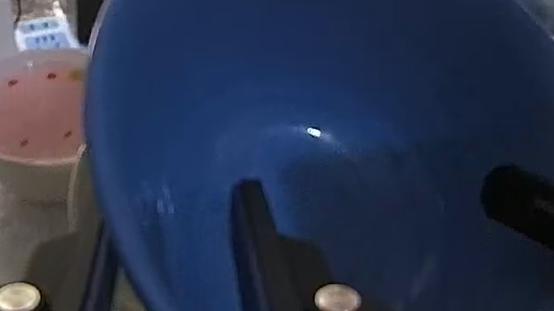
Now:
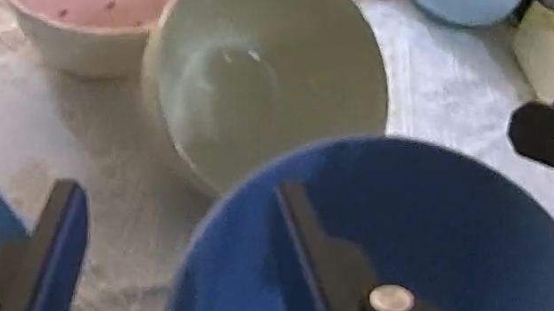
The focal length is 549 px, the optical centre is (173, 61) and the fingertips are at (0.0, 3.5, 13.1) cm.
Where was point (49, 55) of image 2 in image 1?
[8, 184]
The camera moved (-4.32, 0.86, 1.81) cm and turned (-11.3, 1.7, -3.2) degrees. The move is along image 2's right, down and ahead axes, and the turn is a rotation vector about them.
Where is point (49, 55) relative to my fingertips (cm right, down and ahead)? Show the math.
Match in image 1: (8, 184)
Lens distortion: too large to triangulate
Estimated depth: about 28.8 cm
Right of the camera = (x - centre x) * depth / focal length = (49 - 173) * 28.8 / 549 = -6.5 cm
Down from the camera = (y - centre y) * depth / focal length = (55 - 61) * 28.8 / 549 = -0.3 cm
Offset = (right, down, depth) - fingertips = (-6.5, -0.3, 28.8) - (0.0, 3.5, 13.1) = (-6.5, -3.8, 15.7) cm
Is that point where the fingertips would close? no
